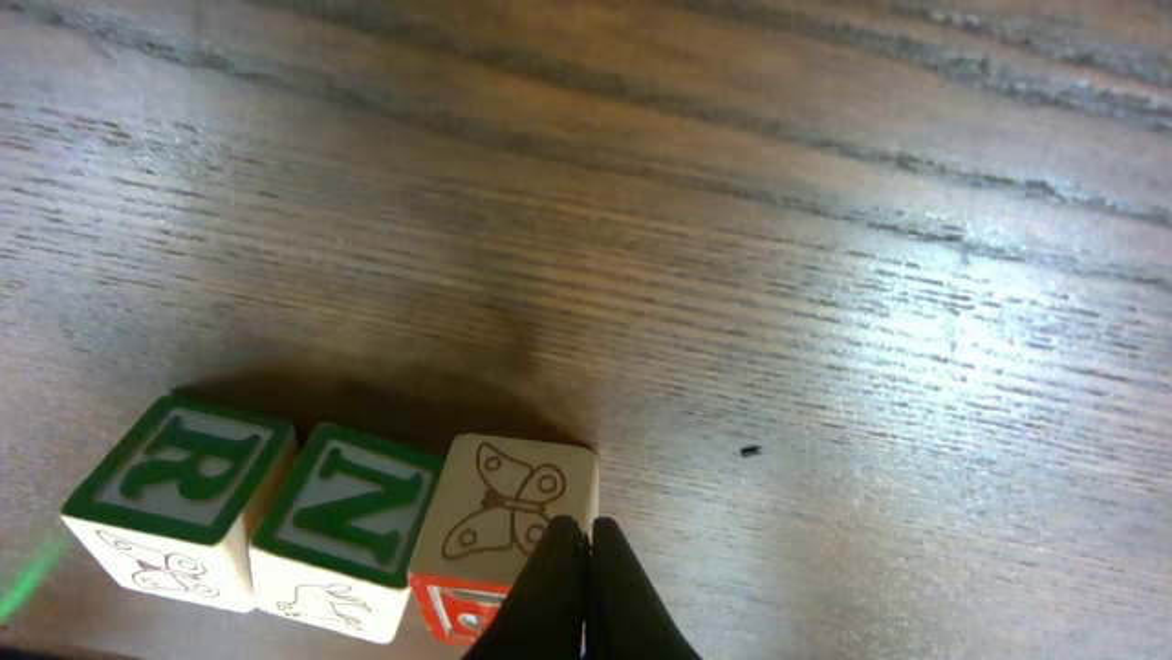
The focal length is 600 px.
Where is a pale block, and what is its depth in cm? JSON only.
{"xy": [339, 528], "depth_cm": 11.1}
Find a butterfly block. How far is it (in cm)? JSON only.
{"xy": [165, 510], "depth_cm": 10.9}
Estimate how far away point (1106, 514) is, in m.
0.111
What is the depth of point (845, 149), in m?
0.073
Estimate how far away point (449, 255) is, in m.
0.092
